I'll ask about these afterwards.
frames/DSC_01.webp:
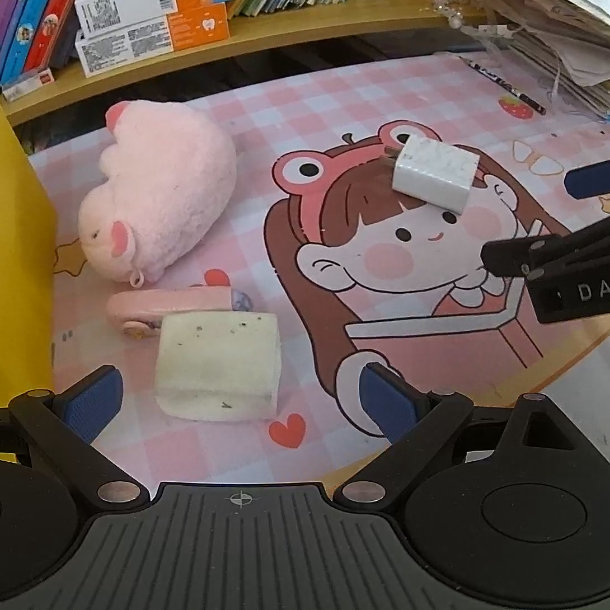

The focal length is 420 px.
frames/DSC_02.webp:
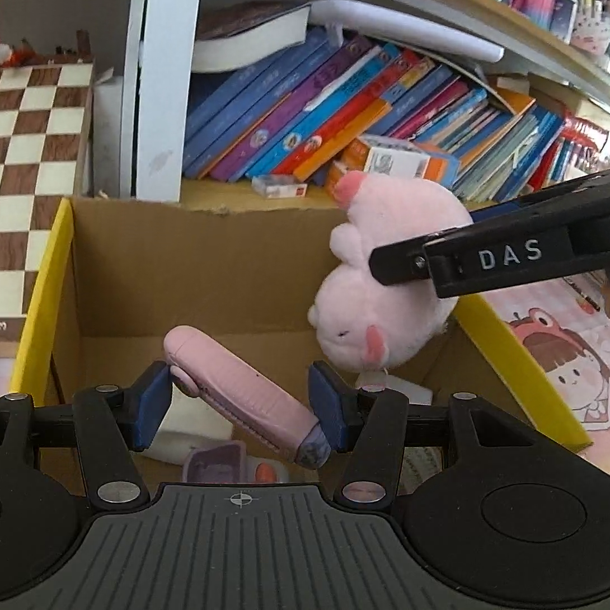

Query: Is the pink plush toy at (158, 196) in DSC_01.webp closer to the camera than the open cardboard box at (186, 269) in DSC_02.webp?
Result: yes
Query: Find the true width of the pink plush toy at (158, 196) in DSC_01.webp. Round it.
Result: 3 in
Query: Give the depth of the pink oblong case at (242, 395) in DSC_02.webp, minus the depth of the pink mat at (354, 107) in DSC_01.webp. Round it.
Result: -8 in
